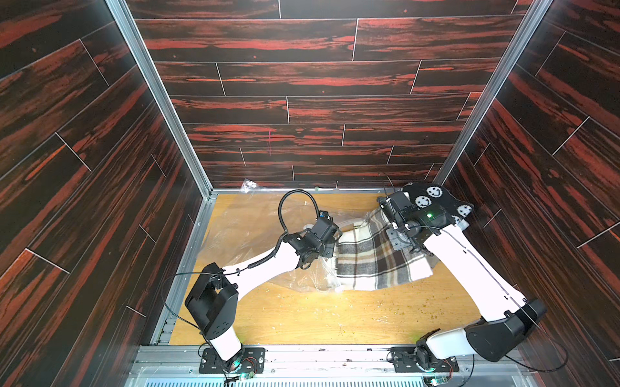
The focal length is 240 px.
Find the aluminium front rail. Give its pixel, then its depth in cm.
(284, 367), 74.4 cm
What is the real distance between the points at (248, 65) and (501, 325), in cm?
93.7
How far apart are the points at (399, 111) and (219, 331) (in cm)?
93.8
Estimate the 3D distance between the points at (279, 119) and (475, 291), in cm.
82.8
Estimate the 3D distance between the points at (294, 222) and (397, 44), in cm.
73.6
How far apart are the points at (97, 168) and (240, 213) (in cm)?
59.7
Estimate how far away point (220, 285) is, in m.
0.492
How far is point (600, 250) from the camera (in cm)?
54.6
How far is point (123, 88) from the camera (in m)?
0.706
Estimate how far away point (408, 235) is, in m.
0.520
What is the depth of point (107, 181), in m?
0.653
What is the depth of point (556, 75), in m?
0.639
